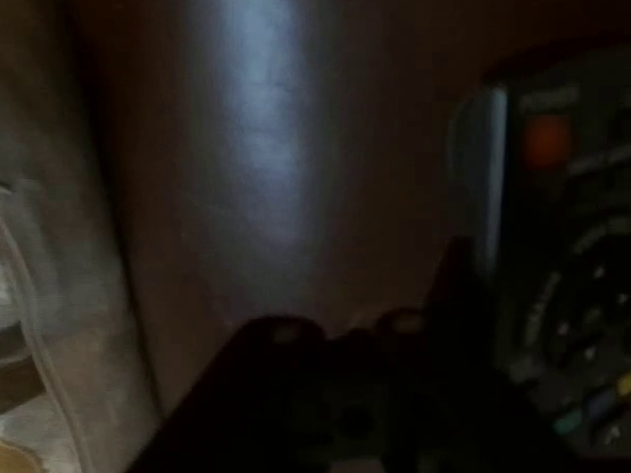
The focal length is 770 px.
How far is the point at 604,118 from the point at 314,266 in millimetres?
130

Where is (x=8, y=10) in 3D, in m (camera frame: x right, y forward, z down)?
(-0.103, 0.273, -0.077)

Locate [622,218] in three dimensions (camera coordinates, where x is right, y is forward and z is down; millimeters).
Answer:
(61, 146, -3)

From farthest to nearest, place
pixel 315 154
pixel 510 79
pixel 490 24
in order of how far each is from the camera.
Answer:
pixel 315 154 > pixel 490 24 > pixel 510 79

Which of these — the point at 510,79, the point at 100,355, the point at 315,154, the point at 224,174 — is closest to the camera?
the point at 510,79

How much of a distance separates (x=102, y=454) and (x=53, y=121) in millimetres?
178

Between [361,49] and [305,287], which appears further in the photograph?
[305,287]

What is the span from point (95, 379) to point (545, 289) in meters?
0.256

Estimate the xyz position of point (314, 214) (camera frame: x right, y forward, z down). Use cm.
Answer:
(0.0, 23.9, -0.7)

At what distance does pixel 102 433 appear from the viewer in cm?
37.4

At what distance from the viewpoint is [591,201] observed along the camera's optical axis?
0.140m

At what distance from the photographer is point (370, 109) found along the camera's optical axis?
0.694 ft

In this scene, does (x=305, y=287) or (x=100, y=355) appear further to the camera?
(x=100, y=355)

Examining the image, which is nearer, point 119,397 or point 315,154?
point 315,154

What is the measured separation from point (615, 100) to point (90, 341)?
10.22 inches

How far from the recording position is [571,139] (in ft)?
0.436

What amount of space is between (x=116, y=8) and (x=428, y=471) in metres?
0.192

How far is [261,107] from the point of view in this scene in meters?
0.229

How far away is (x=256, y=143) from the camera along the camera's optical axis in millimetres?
237

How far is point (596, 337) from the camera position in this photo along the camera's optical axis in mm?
153

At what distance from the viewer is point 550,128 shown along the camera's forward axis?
0.426 ft

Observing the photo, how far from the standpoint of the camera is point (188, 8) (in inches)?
9.00

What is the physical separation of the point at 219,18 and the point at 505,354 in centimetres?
13.3
